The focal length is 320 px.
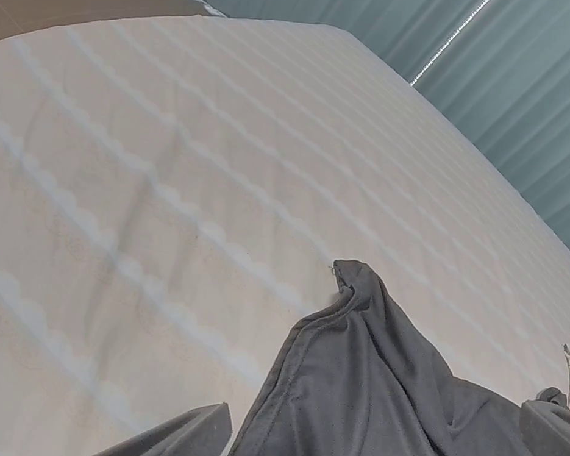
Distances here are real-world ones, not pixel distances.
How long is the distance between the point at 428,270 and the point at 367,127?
1.092 ft

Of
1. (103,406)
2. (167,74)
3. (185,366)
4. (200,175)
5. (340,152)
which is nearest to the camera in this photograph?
(103,406)

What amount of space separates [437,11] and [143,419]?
1603mm

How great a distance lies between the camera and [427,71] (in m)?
1.281

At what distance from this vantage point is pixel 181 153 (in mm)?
335

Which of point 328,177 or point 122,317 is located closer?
point 122,317

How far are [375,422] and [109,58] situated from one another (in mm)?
512

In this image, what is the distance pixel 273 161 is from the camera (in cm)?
39.4

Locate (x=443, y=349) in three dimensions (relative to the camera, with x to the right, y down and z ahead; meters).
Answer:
(0.182, 0.144, 0.324)

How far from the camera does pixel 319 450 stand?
202 millimetres

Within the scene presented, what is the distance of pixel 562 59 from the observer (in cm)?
92.4

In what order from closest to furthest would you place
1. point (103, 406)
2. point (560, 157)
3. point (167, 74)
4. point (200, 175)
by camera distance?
point (103, 406) < point (200, 175) < point (167, 74) < point (560, 157)

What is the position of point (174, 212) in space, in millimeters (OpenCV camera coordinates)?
(-99, -14, 287)

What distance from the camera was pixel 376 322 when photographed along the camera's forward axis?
29.9 cm

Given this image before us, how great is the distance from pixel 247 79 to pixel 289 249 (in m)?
0.320

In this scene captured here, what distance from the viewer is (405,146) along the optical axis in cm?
64.0

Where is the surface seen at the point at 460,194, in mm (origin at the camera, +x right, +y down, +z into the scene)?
(389, -82, 639)

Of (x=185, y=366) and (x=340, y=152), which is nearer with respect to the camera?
(x=185, y=366)

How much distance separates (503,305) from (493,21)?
4.196ft

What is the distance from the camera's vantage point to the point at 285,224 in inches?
13.30

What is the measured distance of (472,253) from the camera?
497 mm

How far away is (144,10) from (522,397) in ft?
7.014

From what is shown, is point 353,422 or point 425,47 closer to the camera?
point 353,422
